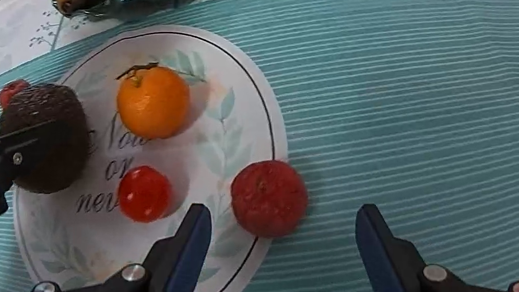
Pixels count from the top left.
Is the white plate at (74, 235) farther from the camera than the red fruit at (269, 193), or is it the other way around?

the white plate

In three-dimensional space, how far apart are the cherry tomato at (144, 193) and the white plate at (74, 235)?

71 mm

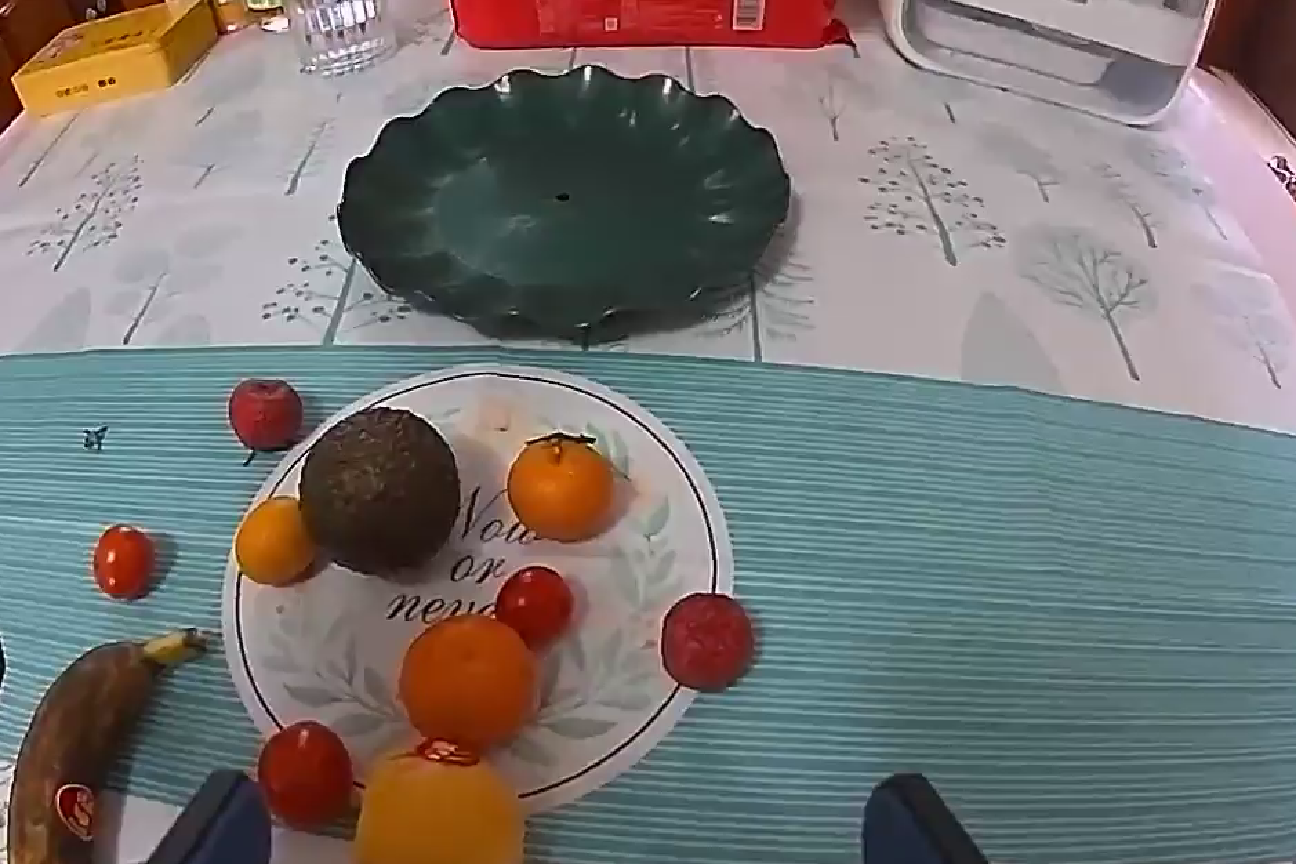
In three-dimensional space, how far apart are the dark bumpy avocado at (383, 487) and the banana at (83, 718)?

146 mm

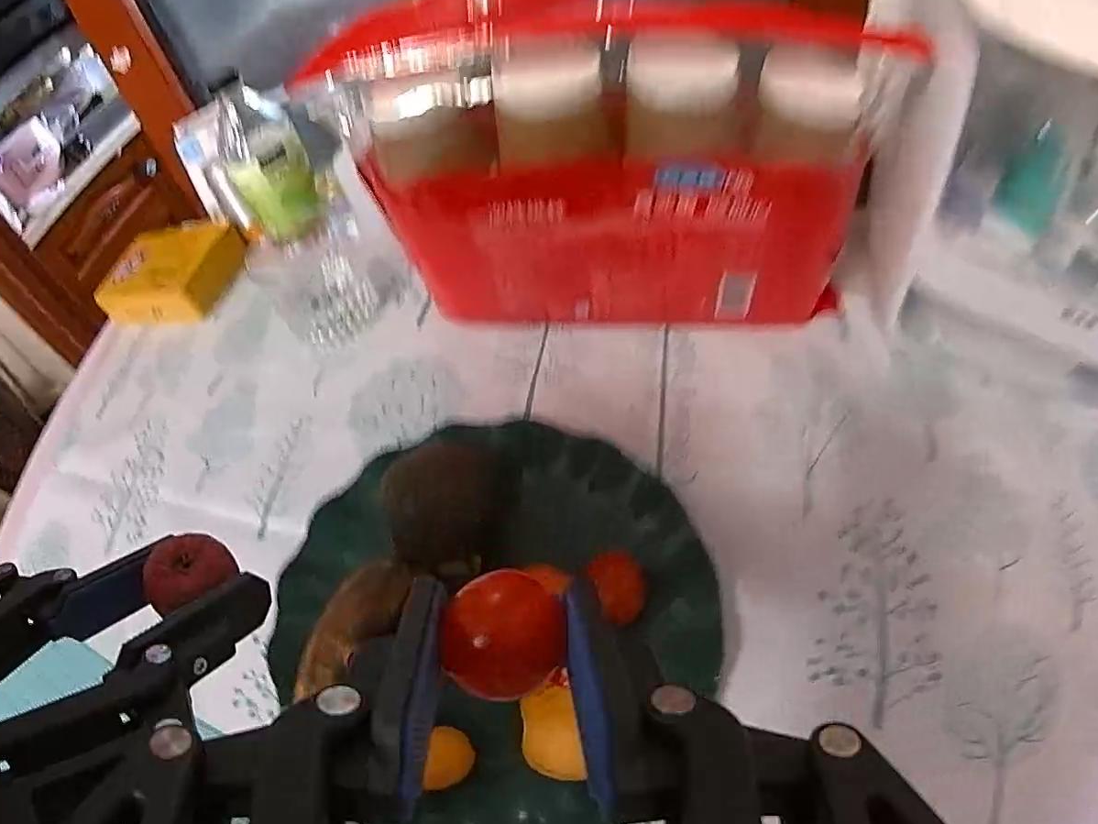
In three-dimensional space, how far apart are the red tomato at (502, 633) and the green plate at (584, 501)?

206 mm

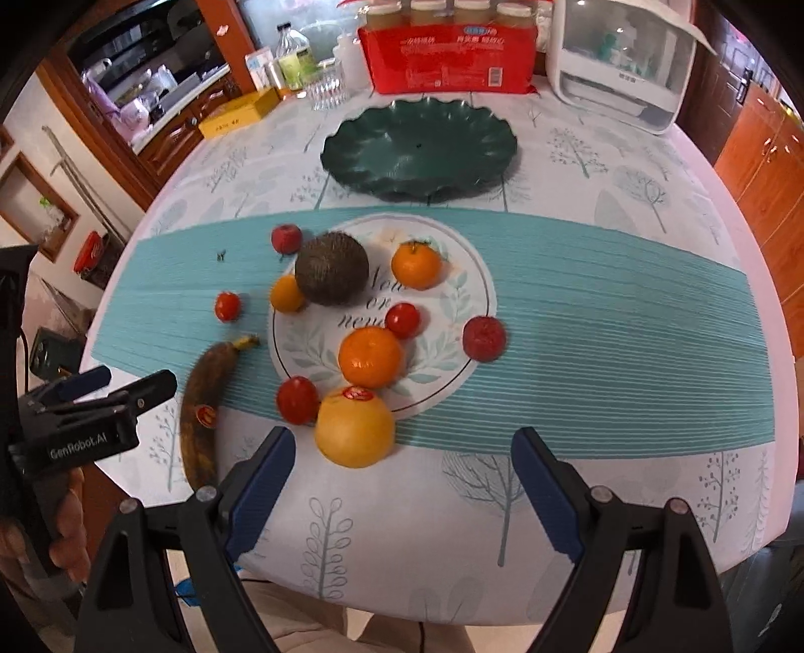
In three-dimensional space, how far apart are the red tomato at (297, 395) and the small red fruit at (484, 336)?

141 mm

